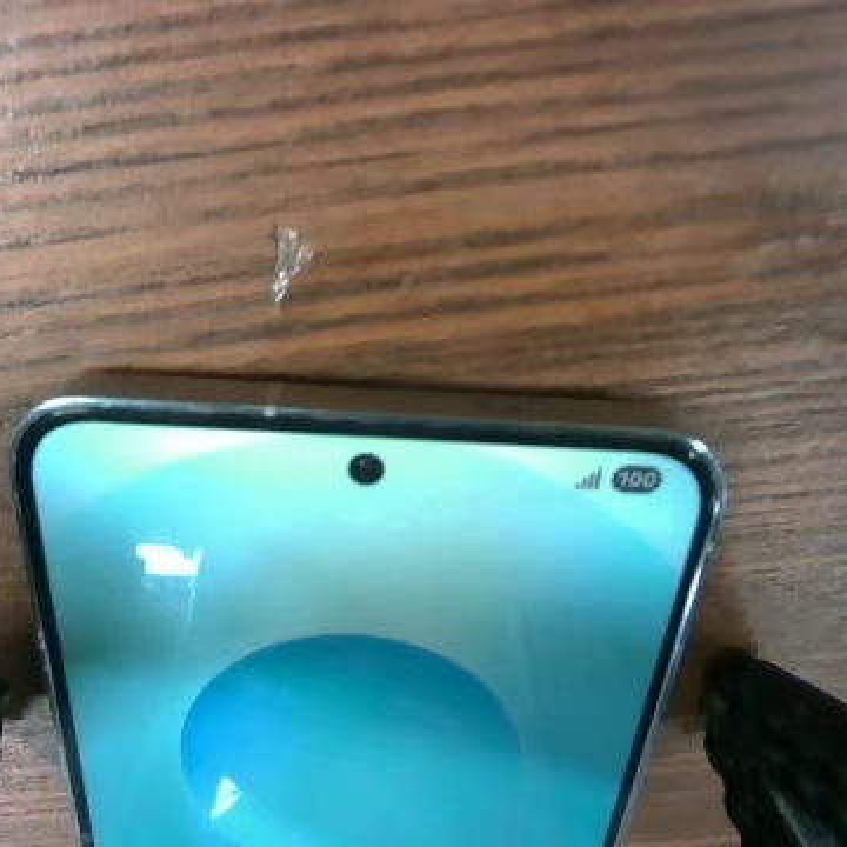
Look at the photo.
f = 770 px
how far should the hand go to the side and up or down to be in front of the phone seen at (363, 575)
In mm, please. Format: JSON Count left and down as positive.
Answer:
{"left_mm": 0, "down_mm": -22}
